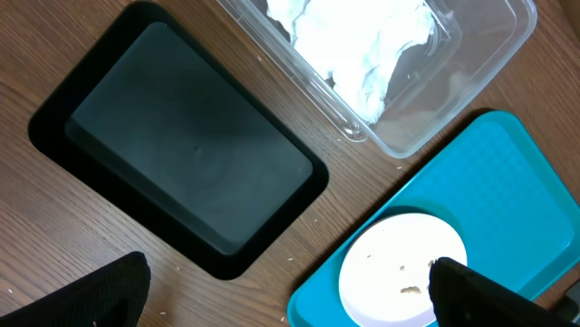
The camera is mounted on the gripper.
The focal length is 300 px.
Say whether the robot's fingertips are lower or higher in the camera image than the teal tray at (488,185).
lower
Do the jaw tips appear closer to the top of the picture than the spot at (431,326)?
yes
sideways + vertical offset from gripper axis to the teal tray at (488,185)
right 0.280 meters, then down 0.137 meters
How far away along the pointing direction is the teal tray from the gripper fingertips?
about 0.291 meters
